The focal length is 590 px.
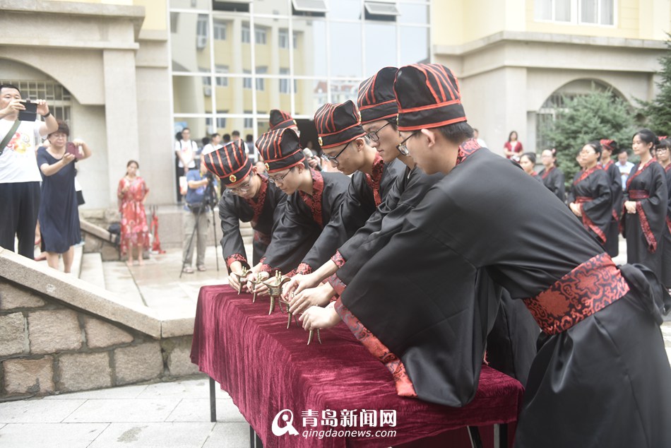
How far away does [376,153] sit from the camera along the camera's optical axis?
10.4 ft

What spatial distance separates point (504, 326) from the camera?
251 centimetres

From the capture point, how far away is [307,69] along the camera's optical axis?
1623 centimetres

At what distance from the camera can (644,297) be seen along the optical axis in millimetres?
1916

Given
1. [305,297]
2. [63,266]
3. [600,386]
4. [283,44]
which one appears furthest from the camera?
[283,44]

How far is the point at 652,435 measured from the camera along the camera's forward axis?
1.83m

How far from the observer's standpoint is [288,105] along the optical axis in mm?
16281

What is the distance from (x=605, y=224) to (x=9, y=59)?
1130 centimetres

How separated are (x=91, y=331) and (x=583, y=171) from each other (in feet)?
21.9

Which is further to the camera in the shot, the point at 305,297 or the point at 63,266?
the point at 63,266

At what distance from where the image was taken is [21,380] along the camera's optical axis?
14.5 feet

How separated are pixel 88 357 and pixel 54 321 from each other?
1.25 ft

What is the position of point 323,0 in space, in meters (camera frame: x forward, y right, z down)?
(16.22, -0.32, -6.12)

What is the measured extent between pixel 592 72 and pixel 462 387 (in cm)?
1663

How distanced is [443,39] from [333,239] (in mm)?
14965

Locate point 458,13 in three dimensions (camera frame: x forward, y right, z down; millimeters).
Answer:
(17031, 3544, -6062)

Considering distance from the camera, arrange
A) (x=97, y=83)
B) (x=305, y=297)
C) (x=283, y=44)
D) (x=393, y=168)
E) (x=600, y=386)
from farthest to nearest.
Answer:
(x=283, y=44)
(x=97, y=83)
(x=393, y=168)
(x=305, y=297)
(x=600, y=386)

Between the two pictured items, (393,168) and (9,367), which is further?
(9,367)

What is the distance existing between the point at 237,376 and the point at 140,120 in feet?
39.3

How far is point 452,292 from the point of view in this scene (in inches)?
77.0

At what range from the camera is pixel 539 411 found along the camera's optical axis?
1930 mm

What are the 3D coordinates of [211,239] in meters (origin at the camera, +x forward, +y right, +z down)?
(12.06, -2.52, 0.32)
